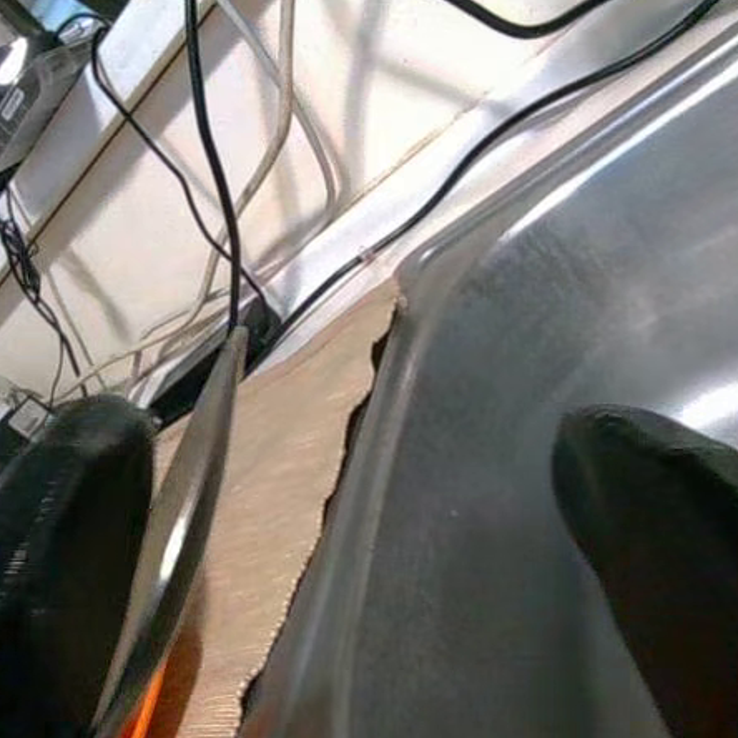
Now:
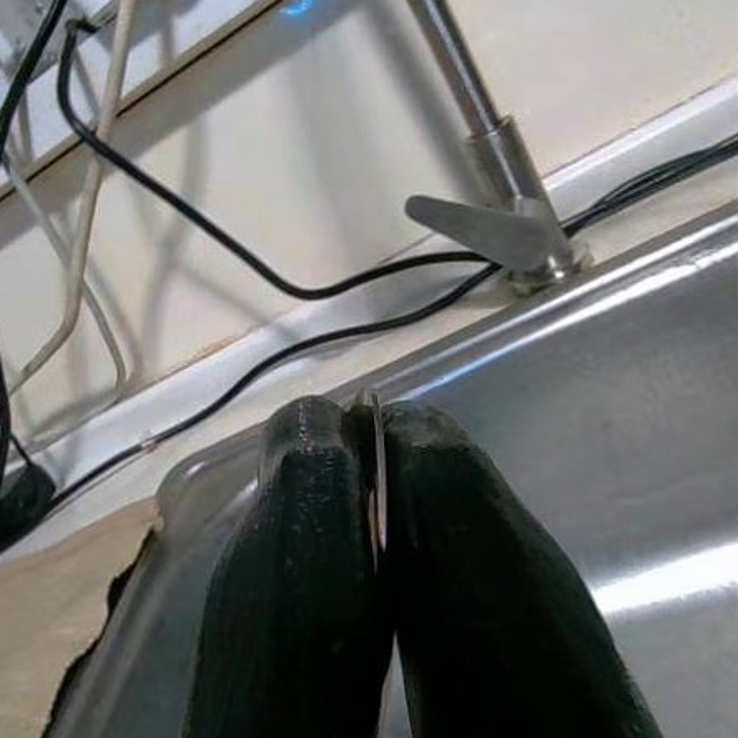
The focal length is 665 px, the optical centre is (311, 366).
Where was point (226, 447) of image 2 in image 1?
[454, 230]
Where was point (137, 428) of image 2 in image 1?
[350, 245]
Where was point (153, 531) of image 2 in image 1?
[399, 307]
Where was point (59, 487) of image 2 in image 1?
[284, 315]
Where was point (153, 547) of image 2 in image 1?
[401, 323]
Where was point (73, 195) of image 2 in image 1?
[268, 0]
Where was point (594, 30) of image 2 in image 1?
out of view
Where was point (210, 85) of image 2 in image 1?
out of view
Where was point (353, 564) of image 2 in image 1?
on the gripper
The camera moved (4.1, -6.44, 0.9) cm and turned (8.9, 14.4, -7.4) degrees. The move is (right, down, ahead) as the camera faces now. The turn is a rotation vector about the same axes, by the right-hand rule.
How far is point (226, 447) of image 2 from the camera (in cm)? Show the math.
Match in image 1: (454, 230)
Lens distortion: small
Corrected for the turn = (454, 230) rotated by (-8.9, -14.4, 7.4) degrees = (293, 345)
Disparity in y = 345 - 447 = -102 px
Pixels from centre = 345 - 366 = -21 px
Depth = (focal length * move down - pixels from centre * move ahead) / disparity = (665 * (-6.44) - (-21) * 0.9) / (-102) = (-4282.6 - (-18.9)) / (-102) = -4263.7 / (-102) = 41.8 cm
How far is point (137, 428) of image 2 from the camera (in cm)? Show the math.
Match in image 1: (350, 245)
Lens distortion: small
Corrected for the turn = (350, 245) rotated by (-8.9, -14.4, 7.4) degrees = (191, 344)
Disparity in y = 344 - 428 = -84 px
Pixels from centre = 344 - 366 = -22 px
Depth = (focal length * move down - pixels from centre * move ahead) / disparity = (665 * (-6.44) - (-22) * 0.9) / (-84) = (-4282.6 - (-19.8)) / (-84) = -4262.8 / (-84) = 50.7 cm
